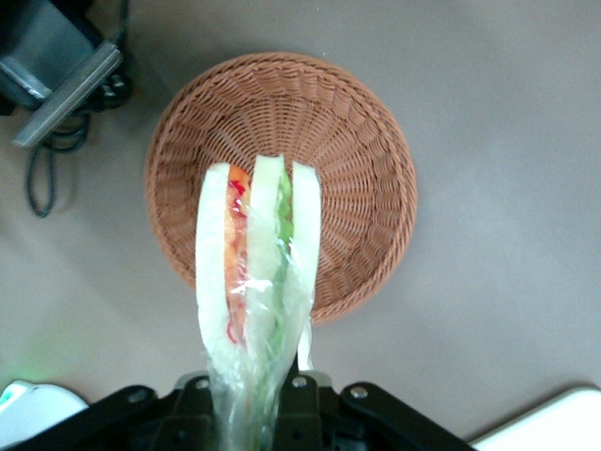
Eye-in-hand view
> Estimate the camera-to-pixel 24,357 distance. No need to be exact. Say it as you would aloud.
five hundred seventy-three millimetres
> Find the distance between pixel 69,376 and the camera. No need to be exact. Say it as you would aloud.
five hundred seventy millimetres
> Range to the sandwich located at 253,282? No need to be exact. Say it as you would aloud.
one hundred thirty-eight millimetres
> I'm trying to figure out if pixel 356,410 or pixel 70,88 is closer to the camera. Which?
pixel 356,410
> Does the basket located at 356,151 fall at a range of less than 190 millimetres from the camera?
no
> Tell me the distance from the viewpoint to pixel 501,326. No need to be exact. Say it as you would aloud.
four hundred forty-two millimetres
